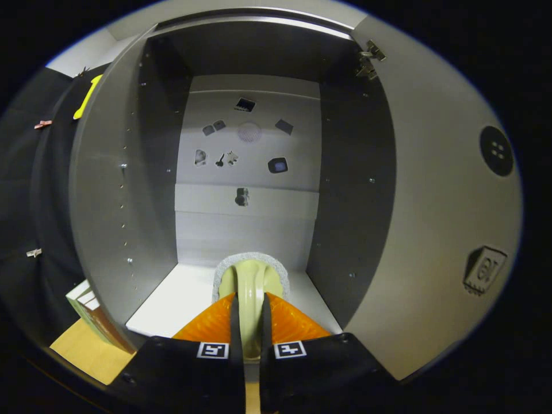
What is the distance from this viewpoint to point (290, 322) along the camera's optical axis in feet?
0.311

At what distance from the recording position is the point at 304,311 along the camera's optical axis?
28.7 cm

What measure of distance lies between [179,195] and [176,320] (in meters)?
0.318

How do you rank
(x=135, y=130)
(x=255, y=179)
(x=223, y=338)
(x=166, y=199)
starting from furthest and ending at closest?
(x=255, y=179) → (x=166, y=199) → (x=135, y=130) → (x=223, y=338)

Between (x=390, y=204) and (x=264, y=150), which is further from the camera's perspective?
(x=264, y=150)

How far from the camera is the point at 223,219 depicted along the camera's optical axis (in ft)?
1.409

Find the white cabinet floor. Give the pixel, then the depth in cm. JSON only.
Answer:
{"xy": [172, 305], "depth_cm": 25.4}

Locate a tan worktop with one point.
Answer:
(86, 351)

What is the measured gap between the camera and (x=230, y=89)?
0.382 meters

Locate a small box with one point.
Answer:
(89,310)

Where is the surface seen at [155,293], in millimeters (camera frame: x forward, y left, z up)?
(273, 228, -193)

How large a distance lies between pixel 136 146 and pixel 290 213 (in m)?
0.356

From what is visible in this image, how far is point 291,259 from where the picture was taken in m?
0.465

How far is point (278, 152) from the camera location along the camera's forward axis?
16.67 inches

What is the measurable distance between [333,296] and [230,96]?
21.65 inches

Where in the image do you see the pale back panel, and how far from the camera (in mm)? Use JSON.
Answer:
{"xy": [247, 149], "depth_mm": 415}

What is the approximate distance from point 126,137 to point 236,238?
34.5cm

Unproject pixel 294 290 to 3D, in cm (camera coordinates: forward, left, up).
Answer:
(36.4, -4.3, -20.2)

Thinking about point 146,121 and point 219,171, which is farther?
point 219,171

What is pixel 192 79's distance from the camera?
1.177 feet

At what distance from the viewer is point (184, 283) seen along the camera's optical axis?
33.5 centimetres
